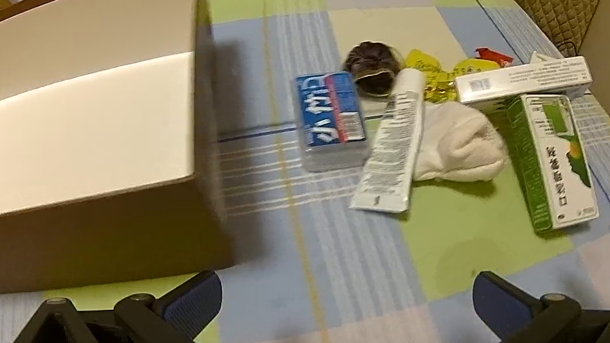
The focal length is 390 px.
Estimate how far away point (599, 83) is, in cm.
84.9
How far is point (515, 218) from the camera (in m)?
0.305
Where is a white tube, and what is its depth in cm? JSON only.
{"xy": [385, 182], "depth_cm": 29.5}
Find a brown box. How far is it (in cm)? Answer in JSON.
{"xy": [83, 171], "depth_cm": 28.6}
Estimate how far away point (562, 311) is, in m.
0.081
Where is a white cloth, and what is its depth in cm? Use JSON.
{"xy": [462, 148], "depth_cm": 27.6}
